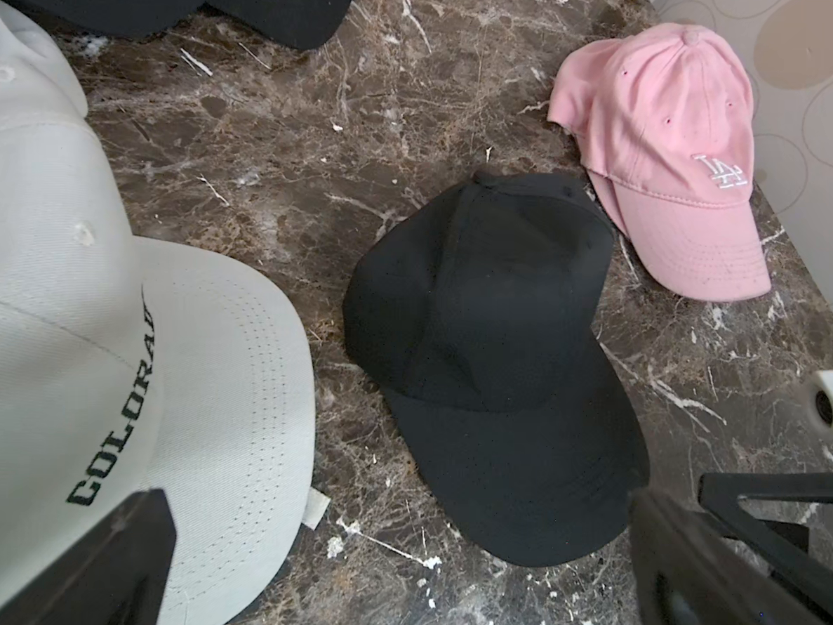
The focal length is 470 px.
Suppose I rotate this shot 90° counterclockwise to make it portrait. Will the pink cap at (x=652, y=95) sit lower or higher in the frame than the white brim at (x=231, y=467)?
=> higher
If a depth cutoff kept only the closer of the white brim and the pink cap at (x=652, y=95), would the white brim be cut out?
=> no
Would shoving the pink cap at (x=652, y=95) rightward bring it closer to the middle of the picture?
=> no
If a torch held at the camera lights two identical objects, which ends up lit more weakly, the pink cap at (x=652, y=95) or the close black cap at (x=474, y=291)?
=> the pink cap
Could the gripper sweep through the whole right half of the photo and hit the white brim?
=> no
